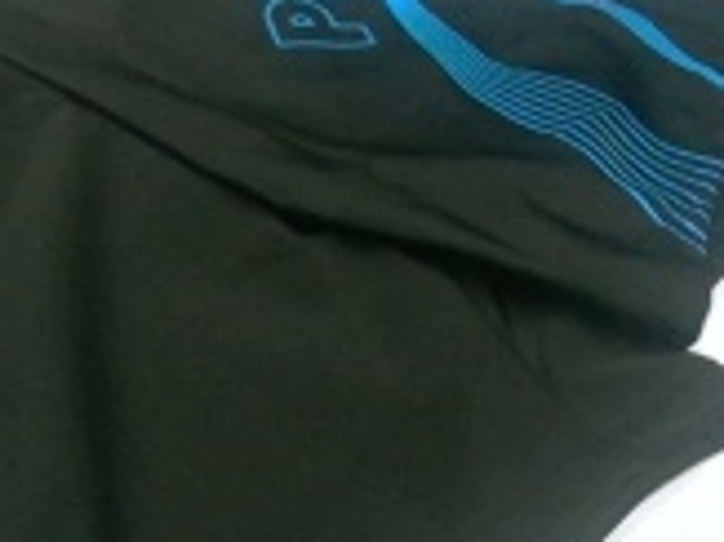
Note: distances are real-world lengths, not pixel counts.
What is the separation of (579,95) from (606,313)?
106 millimetres

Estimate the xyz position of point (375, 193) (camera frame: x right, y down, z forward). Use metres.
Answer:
(0.003, -0.023, 0.290)

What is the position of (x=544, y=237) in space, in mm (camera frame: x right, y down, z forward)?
(52, -9, 283)

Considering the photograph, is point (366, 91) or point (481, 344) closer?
point (481, 344)

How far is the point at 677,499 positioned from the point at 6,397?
0.553 ft

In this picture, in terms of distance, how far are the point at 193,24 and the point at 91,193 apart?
3.94 inches

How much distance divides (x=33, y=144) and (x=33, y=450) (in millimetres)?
115

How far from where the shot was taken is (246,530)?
215mm

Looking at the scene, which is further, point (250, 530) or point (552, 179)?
point (552, 179)

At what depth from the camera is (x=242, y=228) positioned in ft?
0.93

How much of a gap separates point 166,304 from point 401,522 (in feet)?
0.29

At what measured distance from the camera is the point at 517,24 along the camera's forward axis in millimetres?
388

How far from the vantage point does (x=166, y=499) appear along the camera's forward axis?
0.22 meters

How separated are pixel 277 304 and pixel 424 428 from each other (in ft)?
0.18

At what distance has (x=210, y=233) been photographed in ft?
0.92

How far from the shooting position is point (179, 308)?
26.0 centimetres

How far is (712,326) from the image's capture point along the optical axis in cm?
29.1

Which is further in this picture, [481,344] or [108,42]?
[108,42]

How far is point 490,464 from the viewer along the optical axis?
0.784 ft

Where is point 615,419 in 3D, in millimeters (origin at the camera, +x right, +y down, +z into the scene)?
(65, 39, 254)

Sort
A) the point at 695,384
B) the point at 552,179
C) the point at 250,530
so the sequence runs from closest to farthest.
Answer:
the point at 250,530 < the point at 695,384 < the point at 552,179

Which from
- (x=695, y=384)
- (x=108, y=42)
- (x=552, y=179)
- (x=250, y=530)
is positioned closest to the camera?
(x=250, y=530)

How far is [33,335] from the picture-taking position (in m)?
0.25
